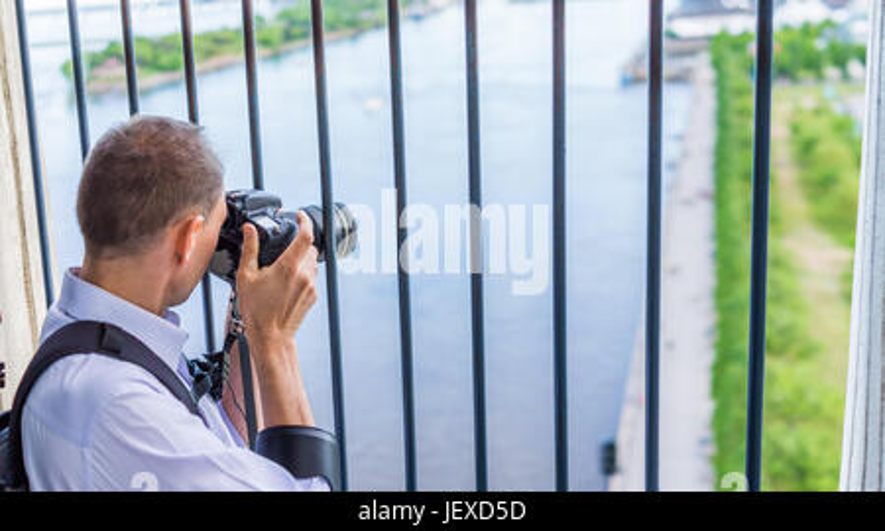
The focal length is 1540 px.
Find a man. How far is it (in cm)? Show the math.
Position in the image: (136, 294)
Opposite edges: (156, 486), (172, 120)
Size in pixels = √((172 − 156)² + (486 − 120)²) = 366 px
Real size ≈ 50.9 cm
Depth = focal length × real size / size in pixels = 1540 × 50.9 / 366 = 214.2 cm
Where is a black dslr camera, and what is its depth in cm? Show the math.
Position in the image: (274, 231)
Opposite edges: (219, 236), (354, 223)
Size in pixels = √((354 − 219)² + (236 − 223)²) = 136 px
Real size ≈ 20.6 cm
Depth = focal length × real size / size in pixels = 1540 × 20.6 / 136 = 233.3 cm
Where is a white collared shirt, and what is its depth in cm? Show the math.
Position in the image: (132, 415)
Opposite edges: (42, 337), (325, 486)
Size in pixels = √((325 − 42)² + (486 − 337)²) = 320 px
Real size ≈ 42.5 cm
Depth = focal length × real size / size in pixels = 1540 × 42.5 / 320 = 204.5 cm
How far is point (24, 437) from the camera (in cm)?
206.8
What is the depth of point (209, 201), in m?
2.194
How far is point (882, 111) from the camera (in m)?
2.366
